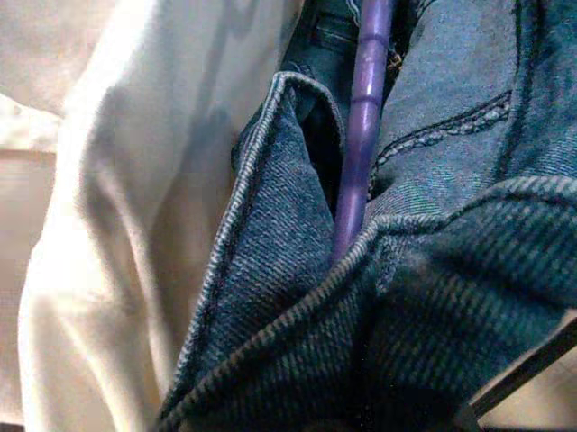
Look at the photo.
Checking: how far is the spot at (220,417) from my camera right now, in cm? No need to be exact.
6 centimeters.
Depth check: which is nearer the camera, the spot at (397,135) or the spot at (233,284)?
The spot at (233,284).
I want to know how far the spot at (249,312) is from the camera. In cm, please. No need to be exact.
7 centimeters.
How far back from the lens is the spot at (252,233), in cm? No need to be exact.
7 centimeters.
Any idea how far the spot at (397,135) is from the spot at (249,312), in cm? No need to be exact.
6 centimeters.
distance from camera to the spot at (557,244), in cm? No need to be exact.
6 centimeters.
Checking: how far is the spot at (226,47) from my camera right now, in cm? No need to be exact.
13 centimeters.
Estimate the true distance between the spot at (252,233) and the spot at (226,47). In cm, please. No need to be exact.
8 centimeters.
